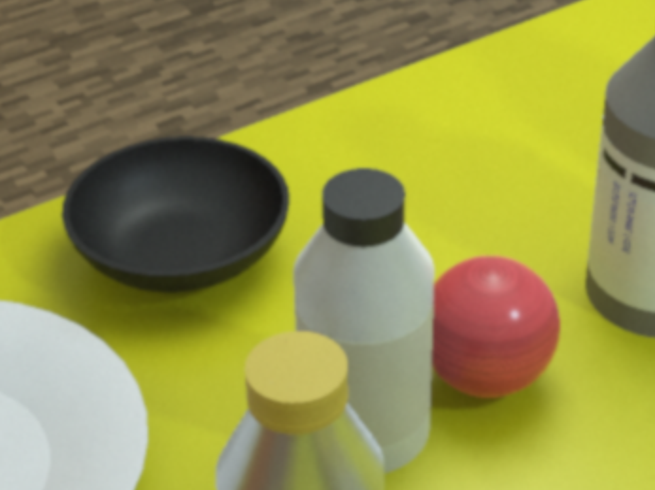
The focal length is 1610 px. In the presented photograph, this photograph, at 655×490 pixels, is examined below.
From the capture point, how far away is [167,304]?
2.347 ft

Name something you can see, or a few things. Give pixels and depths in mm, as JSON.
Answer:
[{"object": "bowl", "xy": [176, 212], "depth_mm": 759}]

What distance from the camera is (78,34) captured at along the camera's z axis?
2086mm

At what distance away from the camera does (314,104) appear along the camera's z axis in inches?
32.73

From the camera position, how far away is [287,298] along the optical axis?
28.21 inches

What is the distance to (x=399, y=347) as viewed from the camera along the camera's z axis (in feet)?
1.955
